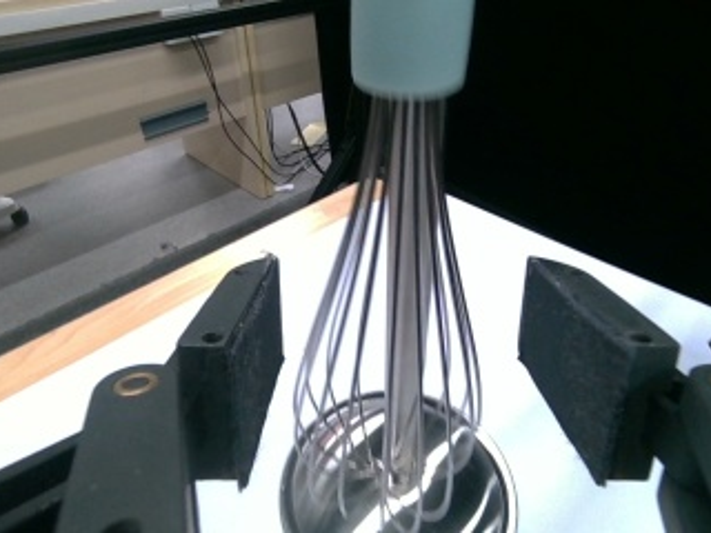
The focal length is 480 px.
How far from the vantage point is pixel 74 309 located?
51.80 inches

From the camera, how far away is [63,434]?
339 millimetres

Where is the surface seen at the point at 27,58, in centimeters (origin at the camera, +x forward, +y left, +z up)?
(82.4, 56.7, 36.0)

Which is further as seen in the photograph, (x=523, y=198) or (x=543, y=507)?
(x=523, y=198)

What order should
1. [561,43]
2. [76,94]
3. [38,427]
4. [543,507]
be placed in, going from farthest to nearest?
[76,94] > [561,43] > [38,427] > [543,507]

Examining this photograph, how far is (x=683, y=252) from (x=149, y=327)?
3.441 ft

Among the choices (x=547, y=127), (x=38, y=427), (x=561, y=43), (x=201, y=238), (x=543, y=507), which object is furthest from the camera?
(x=201, y=238)

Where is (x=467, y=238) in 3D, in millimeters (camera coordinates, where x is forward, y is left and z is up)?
(517, -120, 30)

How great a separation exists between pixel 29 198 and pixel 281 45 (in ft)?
3.65

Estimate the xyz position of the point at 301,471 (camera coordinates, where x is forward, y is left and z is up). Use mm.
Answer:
(312, 35, -134)

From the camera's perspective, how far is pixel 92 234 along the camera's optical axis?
1.59 m

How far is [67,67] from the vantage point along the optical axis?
1.14 meters

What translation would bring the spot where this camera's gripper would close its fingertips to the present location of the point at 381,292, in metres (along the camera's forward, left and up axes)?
(0.347, -0.016, -0.017)

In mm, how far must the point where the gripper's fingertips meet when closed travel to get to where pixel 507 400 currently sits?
279

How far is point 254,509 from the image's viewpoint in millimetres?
296

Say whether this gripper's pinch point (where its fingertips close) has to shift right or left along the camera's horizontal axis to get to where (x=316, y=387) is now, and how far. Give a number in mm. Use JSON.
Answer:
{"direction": "left", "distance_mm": 38}

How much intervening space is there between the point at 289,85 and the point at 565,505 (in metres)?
1.51

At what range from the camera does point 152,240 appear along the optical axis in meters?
1.55

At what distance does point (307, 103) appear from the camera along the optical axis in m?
1.99

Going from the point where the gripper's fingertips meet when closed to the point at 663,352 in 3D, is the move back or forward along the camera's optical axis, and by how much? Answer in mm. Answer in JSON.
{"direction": "back", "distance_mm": 45}

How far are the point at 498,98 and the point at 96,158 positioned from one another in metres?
1.04

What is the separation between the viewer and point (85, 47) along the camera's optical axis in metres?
0.88

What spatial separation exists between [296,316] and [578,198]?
889mm

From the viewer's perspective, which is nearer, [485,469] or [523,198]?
[485,469]

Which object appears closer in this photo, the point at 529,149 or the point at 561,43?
the point at 561,43

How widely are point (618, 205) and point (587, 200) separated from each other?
6.5 cm

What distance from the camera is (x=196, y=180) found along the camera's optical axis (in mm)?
1854
